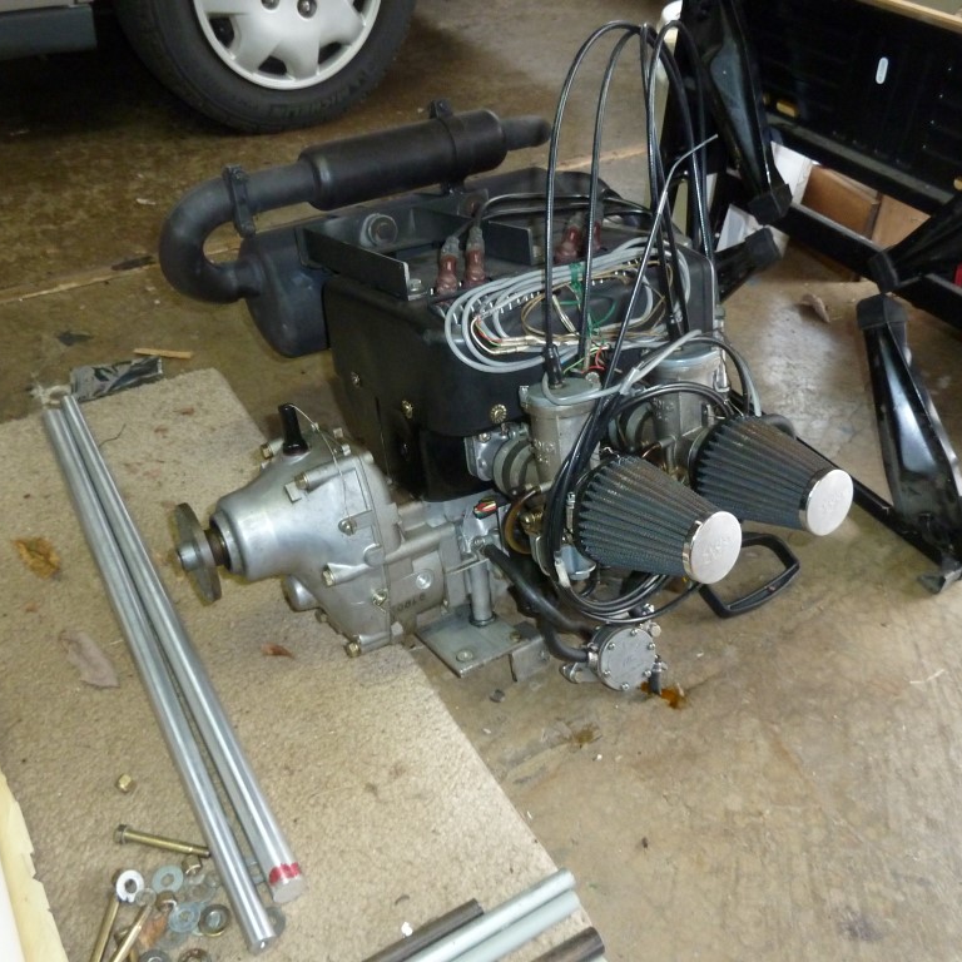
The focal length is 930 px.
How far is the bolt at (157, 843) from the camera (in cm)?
73.3
